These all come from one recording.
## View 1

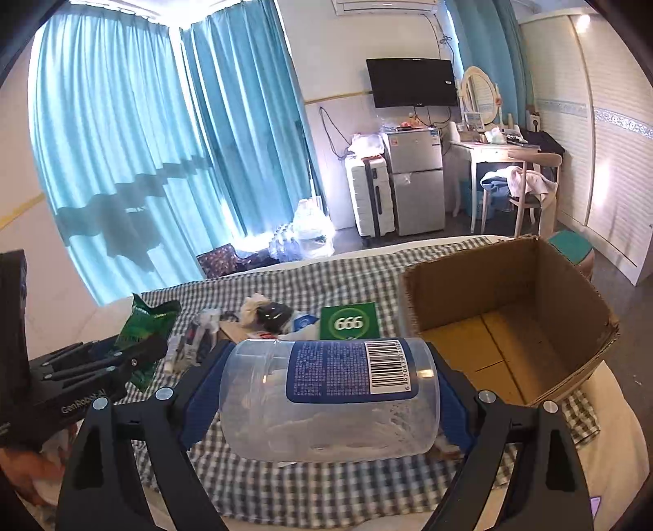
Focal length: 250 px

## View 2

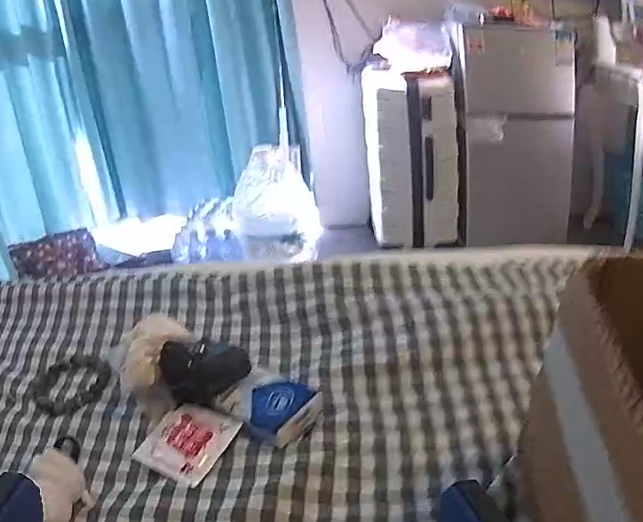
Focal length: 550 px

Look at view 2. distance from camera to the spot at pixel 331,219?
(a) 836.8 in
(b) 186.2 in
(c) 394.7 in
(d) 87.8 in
d

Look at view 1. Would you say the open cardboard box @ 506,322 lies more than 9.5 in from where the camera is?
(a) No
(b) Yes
b

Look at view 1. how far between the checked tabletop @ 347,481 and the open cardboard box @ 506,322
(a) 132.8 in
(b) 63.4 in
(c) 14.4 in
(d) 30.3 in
c

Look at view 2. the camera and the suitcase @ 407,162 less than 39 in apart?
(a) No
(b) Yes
a

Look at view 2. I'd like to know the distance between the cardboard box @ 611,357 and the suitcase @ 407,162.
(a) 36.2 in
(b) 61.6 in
b

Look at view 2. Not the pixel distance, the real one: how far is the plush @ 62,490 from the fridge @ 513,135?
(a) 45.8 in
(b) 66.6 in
b

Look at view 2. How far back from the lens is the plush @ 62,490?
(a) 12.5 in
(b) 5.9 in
a

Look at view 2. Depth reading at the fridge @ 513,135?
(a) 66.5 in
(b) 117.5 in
a

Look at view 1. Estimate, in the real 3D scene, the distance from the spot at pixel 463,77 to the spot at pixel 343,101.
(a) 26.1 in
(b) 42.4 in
b

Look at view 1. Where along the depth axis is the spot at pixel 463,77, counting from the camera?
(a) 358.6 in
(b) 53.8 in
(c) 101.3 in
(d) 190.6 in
b

